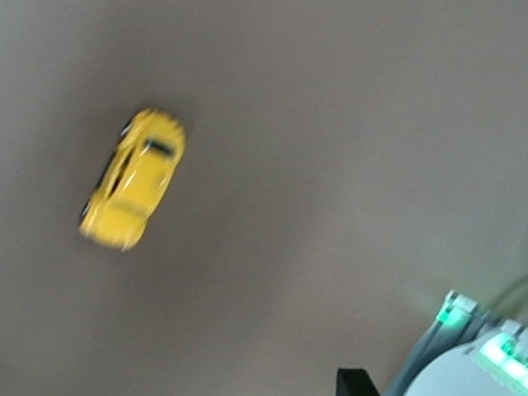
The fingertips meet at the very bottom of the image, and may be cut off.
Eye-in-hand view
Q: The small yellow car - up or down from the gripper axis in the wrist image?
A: Move up in the image.
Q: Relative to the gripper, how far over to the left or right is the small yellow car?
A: Looks like 1.4 inches to the left.
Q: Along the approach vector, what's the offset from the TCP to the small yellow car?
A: 10.2 inches ahead.
